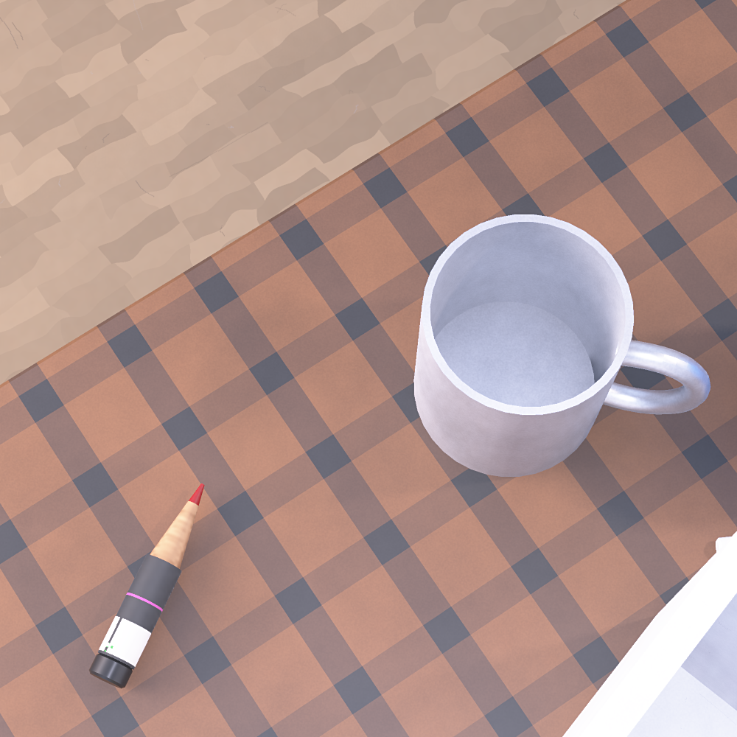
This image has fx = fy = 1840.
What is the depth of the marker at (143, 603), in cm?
73.6
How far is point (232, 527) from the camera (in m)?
0.749
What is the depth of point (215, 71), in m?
1.673
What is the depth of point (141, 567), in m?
0.731
